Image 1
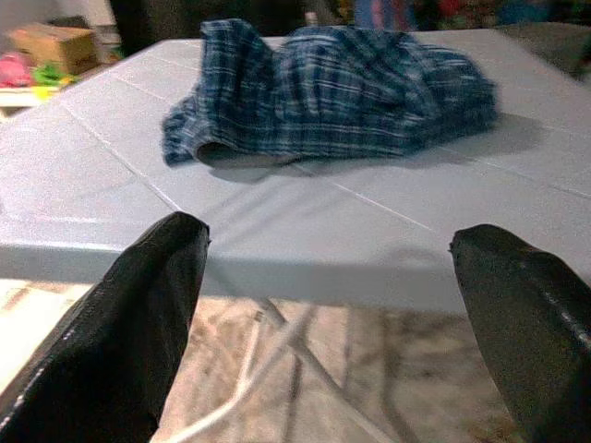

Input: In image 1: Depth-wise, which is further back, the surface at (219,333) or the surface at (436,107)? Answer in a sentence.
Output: Seen from the camera, of the surface at (219,333) and the surface at (436,107) the further one is the surface at (219,333).
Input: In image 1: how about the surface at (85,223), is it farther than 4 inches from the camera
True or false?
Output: true
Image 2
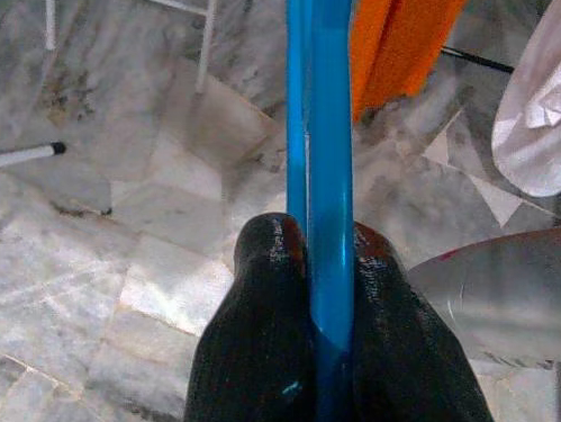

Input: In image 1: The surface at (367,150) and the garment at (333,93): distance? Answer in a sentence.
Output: Measured in 3D, the distance from the surface at (367,150) to the garment at (333,93) is 2.1 inches.
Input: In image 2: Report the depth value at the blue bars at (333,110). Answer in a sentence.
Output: The z-distance from the camera to the blue bars at (333,110) is 2.9 inches.
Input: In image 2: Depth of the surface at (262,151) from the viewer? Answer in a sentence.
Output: From where the picture was taken, the surface at (262,151) is about 41.5 inches away.
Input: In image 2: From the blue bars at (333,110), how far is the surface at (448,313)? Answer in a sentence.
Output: Measured in 3D, the distance from the blue bars at (333,110) to the surface at (448,313) is 11.9 inches.
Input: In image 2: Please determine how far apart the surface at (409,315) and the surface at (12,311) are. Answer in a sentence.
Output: The straight-line distance between the surface at (409,315) and the surface at (12,311) is 35.0 inches.
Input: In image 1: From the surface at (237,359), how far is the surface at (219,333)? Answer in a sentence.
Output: As the crow flies, the surface at (237,359) to the surface at (219,333) is 4.0 inches.
